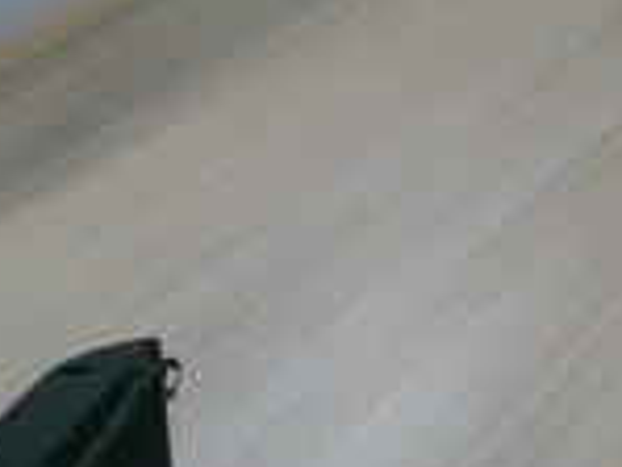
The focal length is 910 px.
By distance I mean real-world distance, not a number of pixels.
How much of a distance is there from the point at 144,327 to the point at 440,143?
3.36 inches

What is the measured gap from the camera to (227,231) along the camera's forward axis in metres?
0.199

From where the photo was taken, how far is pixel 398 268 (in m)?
0.193

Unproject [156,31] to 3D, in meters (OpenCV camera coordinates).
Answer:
(-0.039, -0.051, 0.244)

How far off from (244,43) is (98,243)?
0.246ft

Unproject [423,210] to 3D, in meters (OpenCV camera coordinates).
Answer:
(0.026, -0.005, 0.205)

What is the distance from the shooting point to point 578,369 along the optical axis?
0.177 meters

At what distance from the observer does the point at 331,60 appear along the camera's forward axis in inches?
9.44

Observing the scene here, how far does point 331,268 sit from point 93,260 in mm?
49

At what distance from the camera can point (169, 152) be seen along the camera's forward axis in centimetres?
21.4

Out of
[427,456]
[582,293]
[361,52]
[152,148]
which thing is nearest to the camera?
[427,456]

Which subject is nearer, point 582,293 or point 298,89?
point 582,293

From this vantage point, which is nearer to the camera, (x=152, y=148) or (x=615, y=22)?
(x=152, y=148)

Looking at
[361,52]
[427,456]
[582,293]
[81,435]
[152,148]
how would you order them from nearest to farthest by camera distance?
[81,435]
[427,456]
[582,293]
[152,148]
[361,52]

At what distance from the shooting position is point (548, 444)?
0.541 ft

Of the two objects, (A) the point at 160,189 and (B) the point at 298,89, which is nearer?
(A) the point at 160,189

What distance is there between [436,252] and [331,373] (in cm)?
4.0

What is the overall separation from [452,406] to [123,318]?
0.067 metres

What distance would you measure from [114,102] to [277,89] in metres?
0.039

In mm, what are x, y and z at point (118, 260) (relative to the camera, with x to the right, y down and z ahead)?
(-39, 6, 192)

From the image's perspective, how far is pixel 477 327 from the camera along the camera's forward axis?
18.3 cm

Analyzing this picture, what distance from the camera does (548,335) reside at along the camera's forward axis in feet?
0.598

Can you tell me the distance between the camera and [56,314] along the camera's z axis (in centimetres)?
18.2
